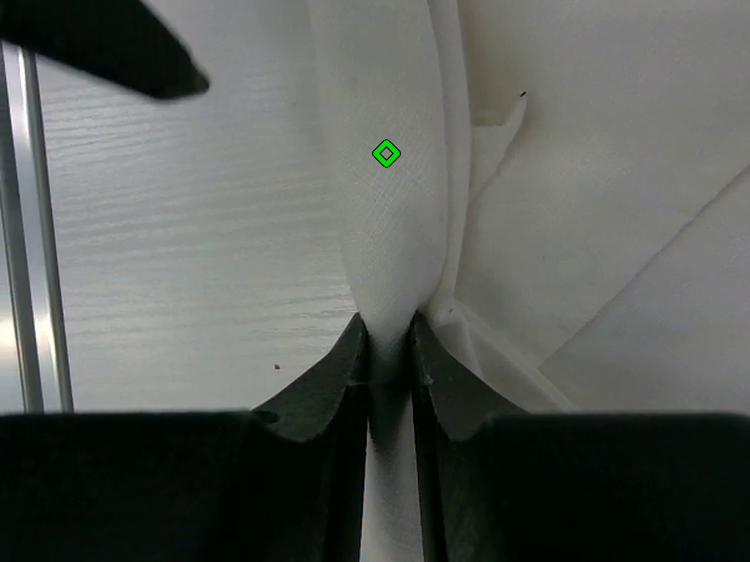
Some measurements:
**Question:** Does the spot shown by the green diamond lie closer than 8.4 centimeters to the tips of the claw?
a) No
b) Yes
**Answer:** b) Yes

